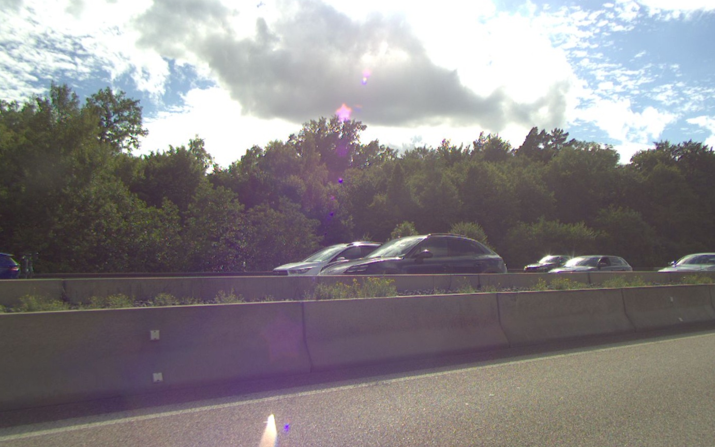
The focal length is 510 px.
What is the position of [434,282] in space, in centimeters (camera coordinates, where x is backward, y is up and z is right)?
(-916, -102, 136)

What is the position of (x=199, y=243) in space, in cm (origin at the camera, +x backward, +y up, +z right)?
(-3352, -127, -1064)

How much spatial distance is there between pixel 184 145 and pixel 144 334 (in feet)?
147

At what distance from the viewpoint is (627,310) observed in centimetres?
1017

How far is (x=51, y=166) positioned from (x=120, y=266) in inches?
271

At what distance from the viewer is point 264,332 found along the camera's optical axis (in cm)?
587

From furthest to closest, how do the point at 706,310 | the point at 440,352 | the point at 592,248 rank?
the point at 592,248 > the point at 706,310 > the point at 440,352

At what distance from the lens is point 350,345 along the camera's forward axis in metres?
6.48

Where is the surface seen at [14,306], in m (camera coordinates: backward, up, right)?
(-5.14, -0.85, -3.65)

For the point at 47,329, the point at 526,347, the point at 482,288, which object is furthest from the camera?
the point at 482,288

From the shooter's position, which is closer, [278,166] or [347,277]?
[347,277]

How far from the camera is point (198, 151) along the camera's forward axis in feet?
169

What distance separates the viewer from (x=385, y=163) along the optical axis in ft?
222

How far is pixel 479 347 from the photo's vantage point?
7.49 meters

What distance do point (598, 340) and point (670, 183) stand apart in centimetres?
8668

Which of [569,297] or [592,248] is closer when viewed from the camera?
[569,297]

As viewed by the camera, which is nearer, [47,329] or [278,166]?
[47,329]

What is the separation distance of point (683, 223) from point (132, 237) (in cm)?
8323

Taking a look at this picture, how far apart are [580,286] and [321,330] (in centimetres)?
556

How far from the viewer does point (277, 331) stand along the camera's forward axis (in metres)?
6.00

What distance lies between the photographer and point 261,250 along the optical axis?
3819cm

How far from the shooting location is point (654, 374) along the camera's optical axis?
6.33 metres

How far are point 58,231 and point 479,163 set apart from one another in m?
52.3
